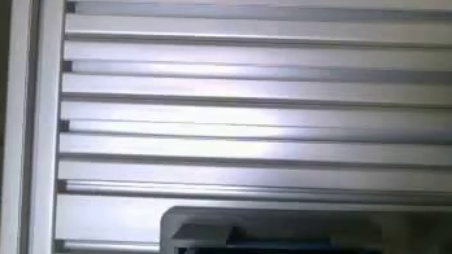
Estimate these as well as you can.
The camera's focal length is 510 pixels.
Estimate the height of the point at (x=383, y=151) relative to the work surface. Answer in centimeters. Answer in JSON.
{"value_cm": 0.0}
